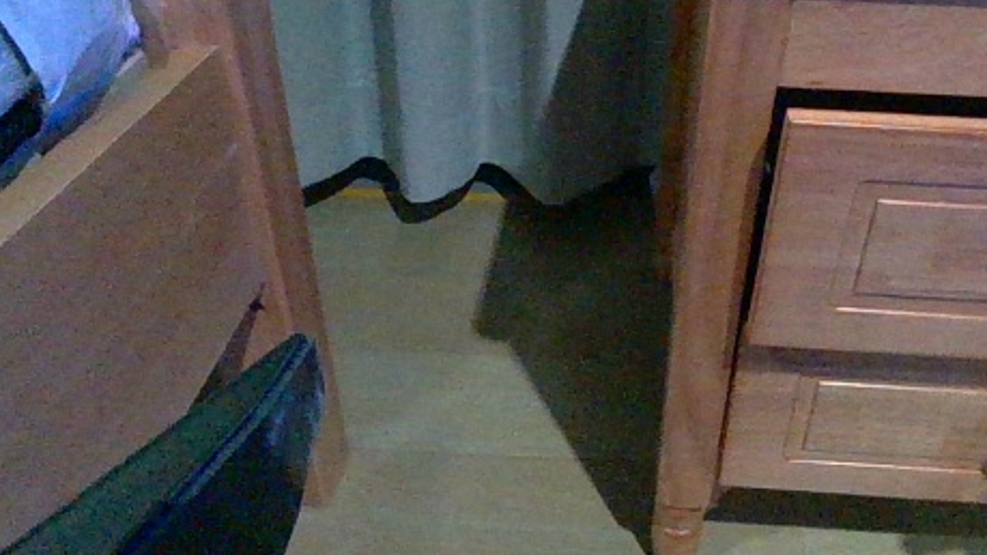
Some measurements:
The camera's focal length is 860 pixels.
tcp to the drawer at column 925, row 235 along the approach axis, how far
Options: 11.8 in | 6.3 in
11.8 in
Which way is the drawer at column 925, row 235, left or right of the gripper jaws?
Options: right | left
right
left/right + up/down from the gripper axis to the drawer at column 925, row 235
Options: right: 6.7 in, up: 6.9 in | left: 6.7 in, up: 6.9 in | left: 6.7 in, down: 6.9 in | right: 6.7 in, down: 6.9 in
right: 6.7 in, down: 6.9 in
